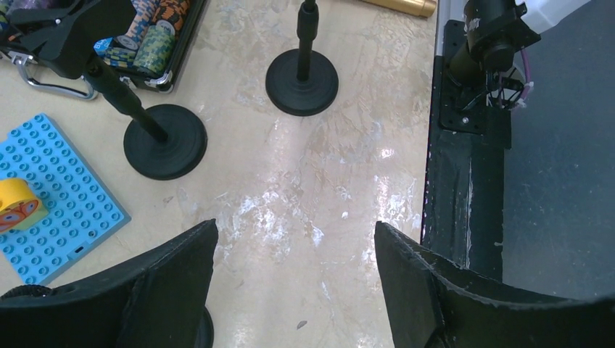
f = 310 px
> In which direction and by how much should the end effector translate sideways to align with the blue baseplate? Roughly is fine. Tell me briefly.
Something like 0.34 metres to the left.
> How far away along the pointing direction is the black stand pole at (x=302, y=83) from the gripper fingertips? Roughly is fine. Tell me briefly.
0.33 metres or so.
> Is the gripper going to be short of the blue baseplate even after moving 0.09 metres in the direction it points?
Yes
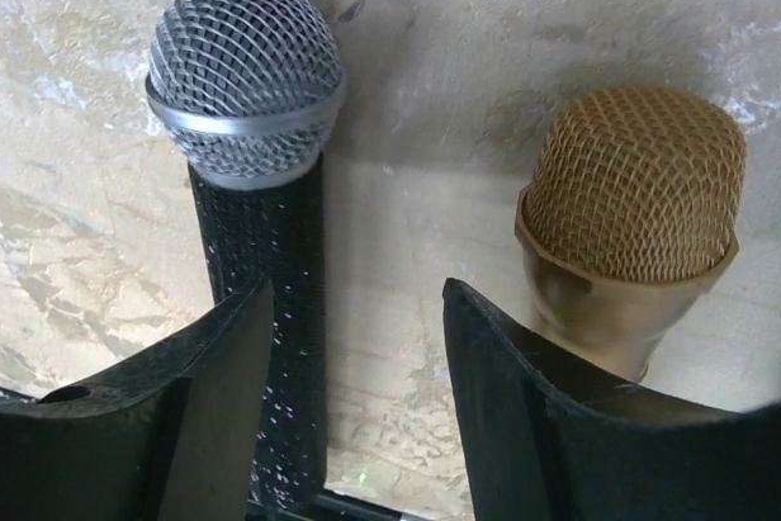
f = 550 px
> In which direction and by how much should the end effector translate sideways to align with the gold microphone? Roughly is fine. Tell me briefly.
Something like 0.06 metres to the right.
